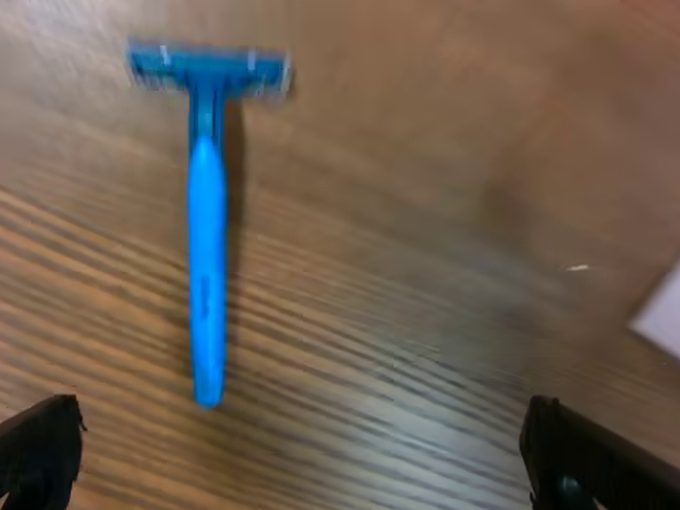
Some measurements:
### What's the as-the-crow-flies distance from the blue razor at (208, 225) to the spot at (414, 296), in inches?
3.0 inches

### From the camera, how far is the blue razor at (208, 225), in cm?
12.7 centimetres

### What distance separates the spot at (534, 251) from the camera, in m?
0.166 metres

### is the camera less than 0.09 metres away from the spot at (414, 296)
no

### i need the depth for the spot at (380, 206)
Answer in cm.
15.0 centimetres

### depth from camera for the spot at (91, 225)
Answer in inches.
5.3 inches

